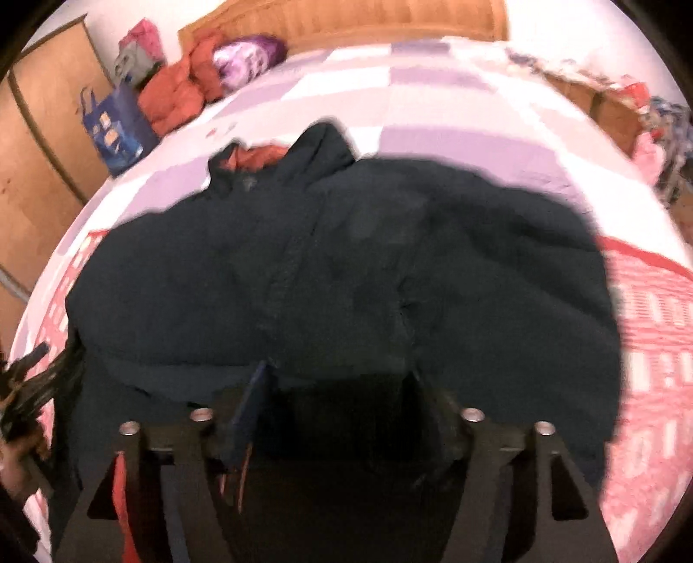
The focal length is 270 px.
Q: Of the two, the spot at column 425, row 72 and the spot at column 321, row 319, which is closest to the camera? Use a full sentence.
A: In the comparison between the spot at column 425, row 72 and the spot at column 321, row 319, the closer to the camera is the spot at column 321, row 319.
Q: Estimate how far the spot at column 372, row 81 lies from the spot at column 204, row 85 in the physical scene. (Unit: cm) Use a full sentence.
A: The actual distance between the spot at column 204, row 85 and the spot at column 372, row 81 is close to 81.5 centimetres.
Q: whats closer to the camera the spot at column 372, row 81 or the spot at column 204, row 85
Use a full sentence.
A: Of the spot at column 372, row 81 and the spot at column 204, row 85, the one in front from the camera's view is the spot at column 372, row 81.
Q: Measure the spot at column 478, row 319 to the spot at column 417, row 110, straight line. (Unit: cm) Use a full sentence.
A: distance from the spot at column 478, row 319 to the spot at column 417, row 110 is roughly 45.8 centimetres
